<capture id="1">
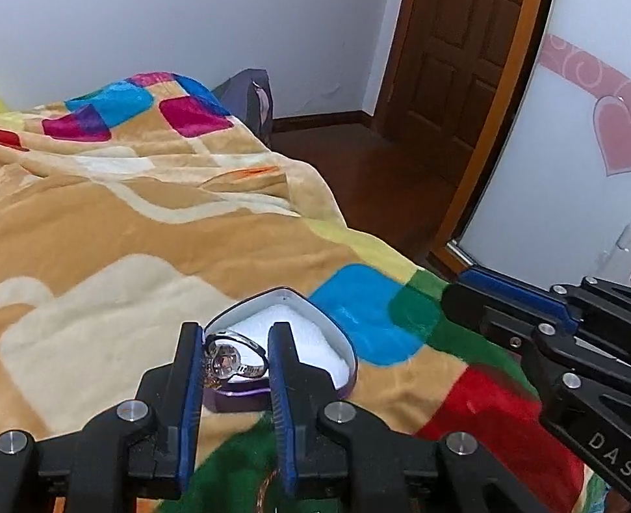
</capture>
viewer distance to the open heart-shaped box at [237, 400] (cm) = 22
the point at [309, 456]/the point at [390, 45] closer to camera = point at [309, 456]
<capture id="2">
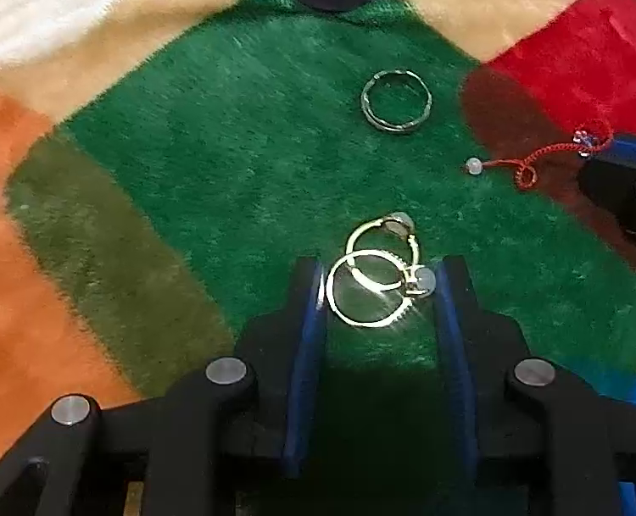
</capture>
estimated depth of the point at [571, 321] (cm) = 13
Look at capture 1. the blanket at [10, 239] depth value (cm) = 26
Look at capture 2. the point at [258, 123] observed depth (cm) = 15
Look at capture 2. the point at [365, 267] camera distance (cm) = 14
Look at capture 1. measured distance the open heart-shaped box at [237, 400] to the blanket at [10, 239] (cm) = 23
